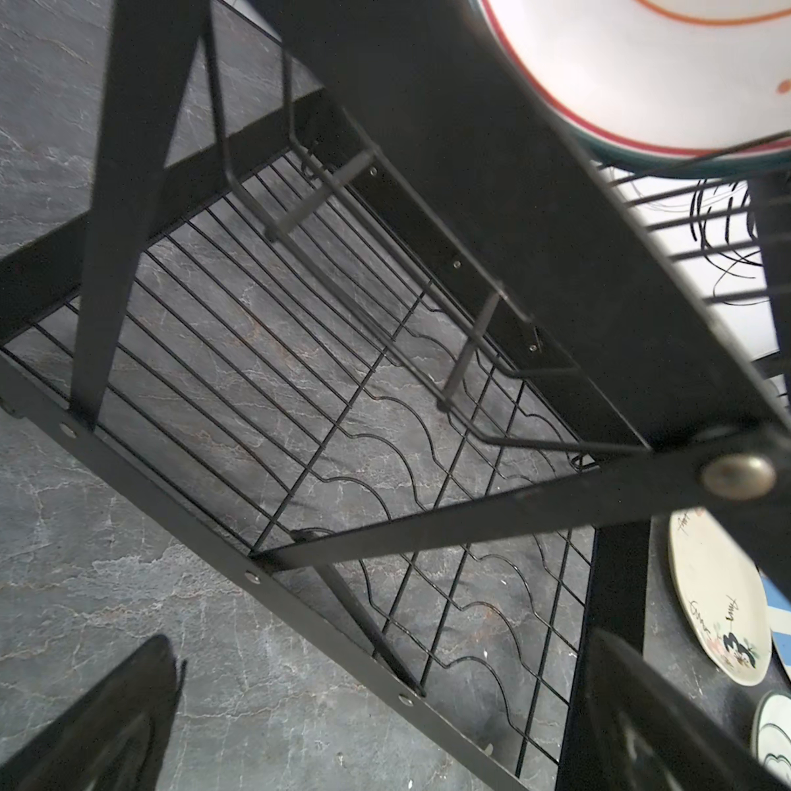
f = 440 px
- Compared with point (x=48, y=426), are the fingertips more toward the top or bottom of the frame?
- The fingertips are closer to the bottom edge than point (x=48, y=426).
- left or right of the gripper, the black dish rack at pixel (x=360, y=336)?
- Looks like left.
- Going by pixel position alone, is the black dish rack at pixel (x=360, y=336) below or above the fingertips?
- In the image, the black dish rack at pixel (x=360, y=336) is above the fingertips.
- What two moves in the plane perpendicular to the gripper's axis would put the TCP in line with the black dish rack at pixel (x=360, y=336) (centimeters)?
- Move 1.5 centimeters left and 2.7 centimeters down.
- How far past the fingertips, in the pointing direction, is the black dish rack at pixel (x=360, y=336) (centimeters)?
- Around 27.3 centimeters forward.
